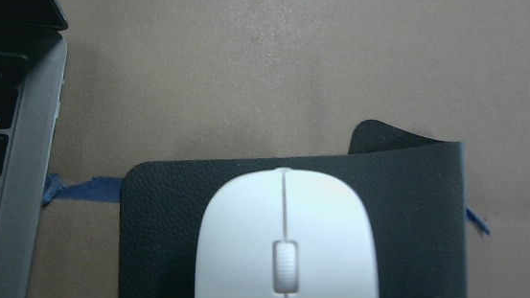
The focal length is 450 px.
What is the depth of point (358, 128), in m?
0.212
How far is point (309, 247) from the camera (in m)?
0.128
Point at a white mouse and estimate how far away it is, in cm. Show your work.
Location: (286, 259)
Endpoints: (197, 247), (374, 247)
Size in pixels = 374 - 197 = 177 px
Physical size ≈ 5.1 cm
Distance from the camera = focal length · physical size / size in pixels = 450 · 5.1 / 177 = 13.0 cm
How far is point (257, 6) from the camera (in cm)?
22.3
